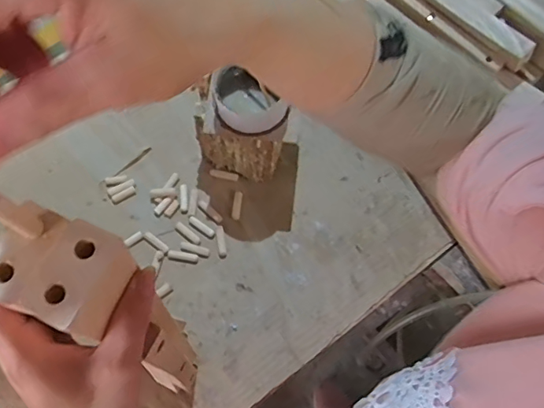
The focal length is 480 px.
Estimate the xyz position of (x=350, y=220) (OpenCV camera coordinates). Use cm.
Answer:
(10.8, 2.2, 67.9)

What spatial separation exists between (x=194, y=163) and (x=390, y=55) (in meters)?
0.487

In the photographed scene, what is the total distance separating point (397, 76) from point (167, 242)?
1.498 ft

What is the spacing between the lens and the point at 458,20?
76.2cm

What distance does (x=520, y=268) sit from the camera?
0.294 meters

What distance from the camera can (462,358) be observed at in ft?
0.936

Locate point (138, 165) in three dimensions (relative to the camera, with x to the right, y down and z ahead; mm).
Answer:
(-192, -55, 683)

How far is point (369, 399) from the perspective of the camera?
1.049 ft

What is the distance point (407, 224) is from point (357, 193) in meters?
0.081

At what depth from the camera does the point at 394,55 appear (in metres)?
0.246

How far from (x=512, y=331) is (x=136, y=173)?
1.724 ft

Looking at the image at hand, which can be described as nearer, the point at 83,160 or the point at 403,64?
the point at 403,64

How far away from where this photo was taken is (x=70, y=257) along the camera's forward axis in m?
0.220

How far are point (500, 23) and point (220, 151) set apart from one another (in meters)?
0.458

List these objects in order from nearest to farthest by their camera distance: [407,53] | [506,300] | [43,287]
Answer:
[43,287]
[407,53]
[506,300]

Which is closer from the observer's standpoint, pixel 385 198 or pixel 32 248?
pixel 32 248

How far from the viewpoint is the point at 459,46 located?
2.523 ft

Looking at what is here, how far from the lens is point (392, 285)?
647mm

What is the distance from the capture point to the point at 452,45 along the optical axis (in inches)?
30.42

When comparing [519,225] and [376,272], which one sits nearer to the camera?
[519,225]

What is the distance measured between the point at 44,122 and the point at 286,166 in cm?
54.7

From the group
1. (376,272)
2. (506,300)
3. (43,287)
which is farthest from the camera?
(376,272)

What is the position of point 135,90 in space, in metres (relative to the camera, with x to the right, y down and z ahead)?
(-0.047, -0.039, 0.165)
